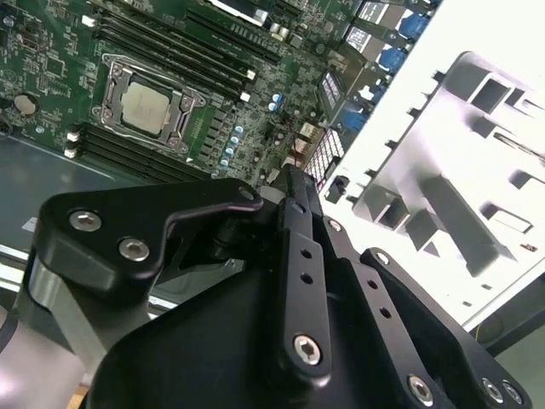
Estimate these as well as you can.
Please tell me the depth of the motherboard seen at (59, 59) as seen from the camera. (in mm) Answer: approximately 316 mm
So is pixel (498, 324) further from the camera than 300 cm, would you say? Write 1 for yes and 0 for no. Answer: 0
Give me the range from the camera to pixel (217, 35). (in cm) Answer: approximately 30.0 cm
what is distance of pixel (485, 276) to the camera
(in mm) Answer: approximately 275 mm
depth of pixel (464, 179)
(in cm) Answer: approximately 38.0 cm
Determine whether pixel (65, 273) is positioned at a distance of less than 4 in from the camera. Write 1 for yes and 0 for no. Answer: 1
